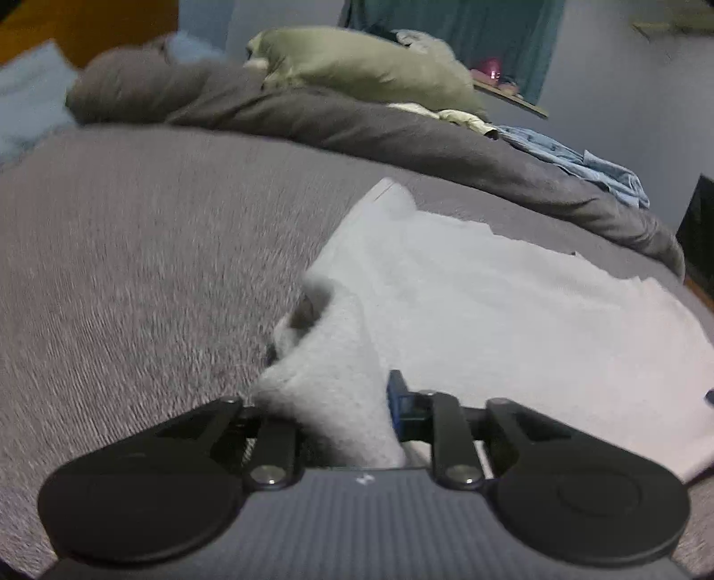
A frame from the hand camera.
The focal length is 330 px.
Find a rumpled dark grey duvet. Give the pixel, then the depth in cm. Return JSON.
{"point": [357, 125], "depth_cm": 66.3}
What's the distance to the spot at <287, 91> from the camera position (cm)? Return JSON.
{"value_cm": 66.5}
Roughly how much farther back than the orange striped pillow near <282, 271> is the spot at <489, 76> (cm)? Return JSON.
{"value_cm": null}
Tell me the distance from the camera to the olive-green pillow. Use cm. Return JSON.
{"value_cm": 72.3}
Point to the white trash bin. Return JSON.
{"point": null}
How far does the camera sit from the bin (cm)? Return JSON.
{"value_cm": null}
